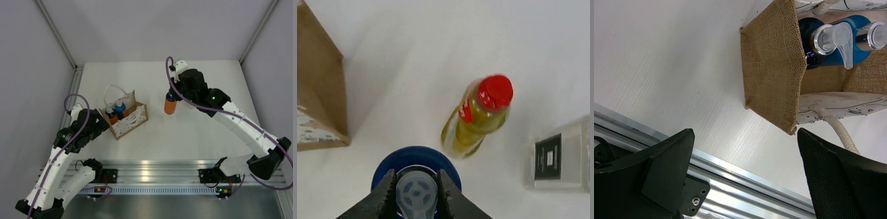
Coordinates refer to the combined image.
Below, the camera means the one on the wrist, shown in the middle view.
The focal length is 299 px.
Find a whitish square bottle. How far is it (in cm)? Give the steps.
Pixel: (585, 155)
Opposite edges: (579, 191), (585, 116)
Size in pixels = √((585 − 579)² + (191 − 116)²) = 75 px
Real size ≈ 7.1 cm
Distance = focal length × real size ÷ size in pixels = 299 × 7.1 ÷ 75 = 28.3 cm
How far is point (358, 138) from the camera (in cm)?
43.5
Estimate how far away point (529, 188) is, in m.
0.412
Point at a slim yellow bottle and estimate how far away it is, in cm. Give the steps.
Pixel: (478, 115)
Opposite edges: (459, 103), (499, 129)
Size in pixels = √((499 − 459)² + (129 − 103)²) = 48 px
Real size ≈ 4.5 cm
Distance = focal length × real size ÷ size in pixels = 299 × 4.5 ÷ 48 = 28.0 cm
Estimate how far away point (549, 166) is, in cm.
34.2
